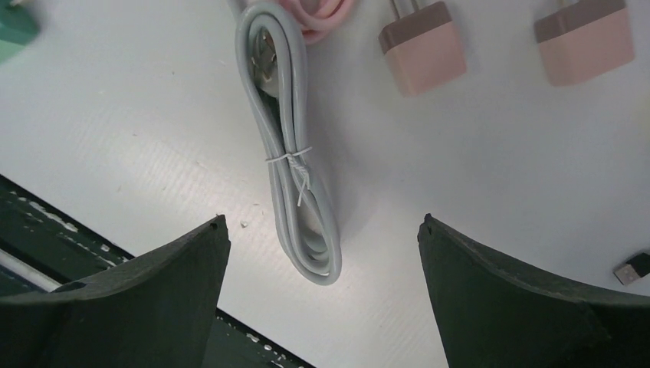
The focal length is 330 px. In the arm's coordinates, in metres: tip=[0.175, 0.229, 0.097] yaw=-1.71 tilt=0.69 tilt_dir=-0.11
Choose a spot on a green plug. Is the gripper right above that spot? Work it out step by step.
Green plug: pixel (19, 28)
Spot straight below the gripper: (327, 188)
Error right in the picture ≈ -0.200 m
Error up in the picture ≈ 0.103 m
Picture right, in the arm's axes = (cos(yaw), sin(yaw)) = (cos(-1.71), sin(-1.71)) = (-0.139, -0.990)
Picture up, in the arm's axes = (-sin(yaw), cos(yaw)) = (0.990, -0.139)
Move = error right × picture right + error up × picture up = -0.200 × (-0.139, -0.990) + 0.103 × (0.990, -0.139) = (0.130, 0.184) m
Target = tip + move = (0.175, 0.229) + (0.130, 0.184) = (0.305, 0.413) m
Distance to move = √(0.130² + 0.184²) = 0.225 m
Lined up (within 0.02 m)? 0.225 ≥ 0.02, so no
